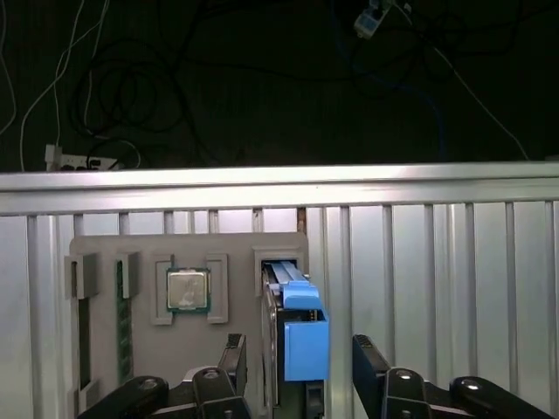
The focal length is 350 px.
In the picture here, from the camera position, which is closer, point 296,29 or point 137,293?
point 137,293

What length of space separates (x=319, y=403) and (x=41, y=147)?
1278mm

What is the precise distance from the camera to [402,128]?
3.817 feet

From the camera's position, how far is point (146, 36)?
1118 millimetres

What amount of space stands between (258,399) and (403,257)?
181mm

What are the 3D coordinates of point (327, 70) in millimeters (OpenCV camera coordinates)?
(161, -478, 1144)

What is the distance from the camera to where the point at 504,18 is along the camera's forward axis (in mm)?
1174

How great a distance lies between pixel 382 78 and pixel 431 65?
0.180 metres

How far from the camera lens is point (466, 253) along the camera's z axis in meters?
0.323

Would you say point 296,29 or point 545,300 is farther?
point 296,29

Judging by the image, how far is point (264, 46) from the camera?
1.130 meters

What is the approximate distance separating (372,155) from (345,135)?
11.4cm

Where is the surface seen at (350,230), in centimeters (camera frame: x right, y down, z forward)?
(6.5, 1.6, 31.7)

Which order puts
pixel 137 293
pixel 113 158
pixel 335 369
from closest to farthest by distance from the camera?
pixel 137 293 → pixel 335 369 → pixel 113 158

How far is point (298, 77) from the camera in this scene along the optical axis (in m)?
1.139

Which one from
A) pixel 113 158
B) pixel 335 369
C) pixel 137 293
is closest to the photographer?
pixel 137 293

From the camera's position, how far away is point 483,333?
1.061 feet

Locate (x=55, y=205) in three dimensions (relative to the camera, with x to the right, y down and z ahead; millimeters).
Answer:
(-198, -7, 303)

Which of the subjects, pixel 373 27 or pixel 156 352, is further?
pixel 373 27

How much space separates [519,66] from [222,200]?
1336 mm

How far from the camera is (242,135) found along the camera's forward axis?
1.133 meters

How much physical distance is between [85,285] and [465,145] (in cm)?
123.8

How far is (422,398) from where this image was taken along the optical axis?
98mm
